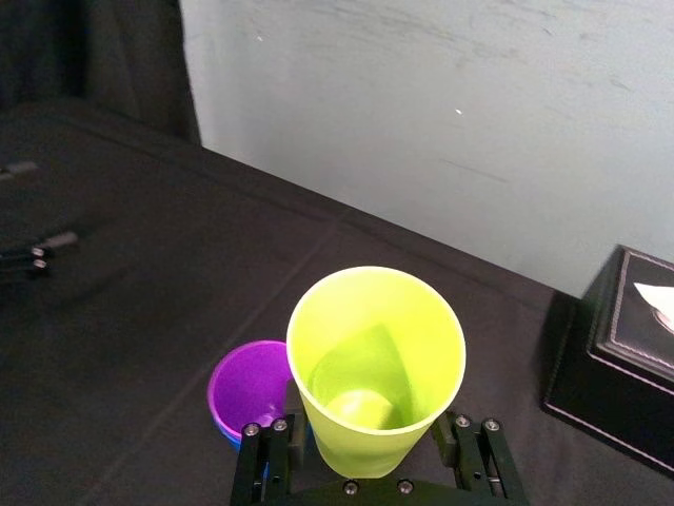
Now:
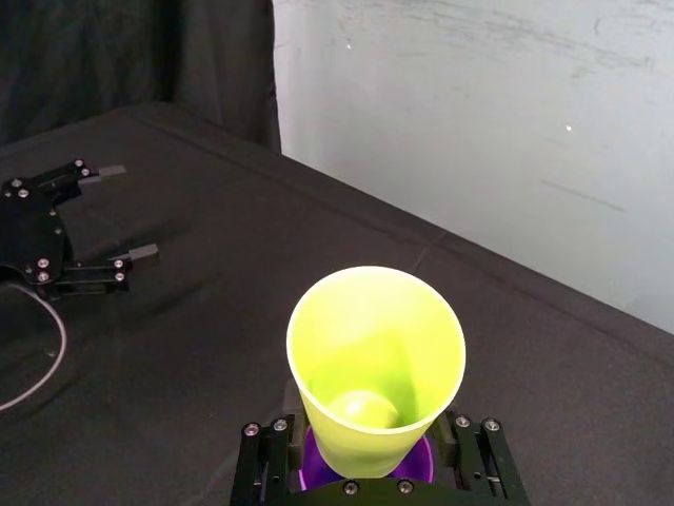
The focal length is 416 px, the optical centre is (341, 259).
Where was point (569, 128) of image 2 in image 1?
[459, 111]
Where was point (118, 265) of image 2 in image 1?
[36, 252]
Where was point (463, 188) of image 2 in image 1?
[376, 169]
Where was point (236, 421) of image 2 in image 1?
[165, 385]
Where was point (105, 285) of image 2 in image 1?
[26, 272]
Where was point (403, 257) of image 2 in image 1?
[314, 233]
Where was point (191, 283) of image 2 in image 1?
[115, 270]
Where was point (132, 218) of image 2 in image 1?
[49, 214]
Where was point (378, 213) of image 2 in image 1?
[291, 195]
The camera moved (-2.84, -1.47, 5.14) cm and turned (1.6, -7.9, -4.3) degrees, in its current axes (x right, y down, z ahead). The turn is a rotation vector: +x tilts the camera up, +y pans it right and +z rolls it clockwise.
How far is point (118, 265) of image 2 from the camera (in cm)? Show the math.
In image 1: (36, 252)
Lens distortion: small
With the camera's turn undone = (36, 252) rotated by (-1.6, 7.9, 4.3) degrees = (118, 245)
Disparity in y = 245 - 265 = -20 px
Pixels from centre = 245 - 259 = -14 px
Depth = (focal length * move down - pixels from centre * move ahead) / disparity = (416 * (-1.47) - (-14) * 5.14) / (-20) = (-611.52 - (-71.96)) / (-20) = -539.56 / (-20) = 27.0 cm
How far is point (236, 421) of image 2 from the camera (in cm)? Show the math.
In image 1: (165, 385)
Lens distortion: small
With the camera's turn undone = (165, 385) rotated by (-1.6, 7.9, 4.3) degrees = (219, 380)
Disparity in y = 380 - 421 = -41 px
Pixels from centre = 380 - 259 = 121 px
Depth = (focal length * move down - pixels from centre * move ahead) / disparity = (416 * (-1.47) - 121 * 5.14) / (-41) = (-611.52 - 621.94) / (-41) = -1233.46 / (-41) = 30.1 cm
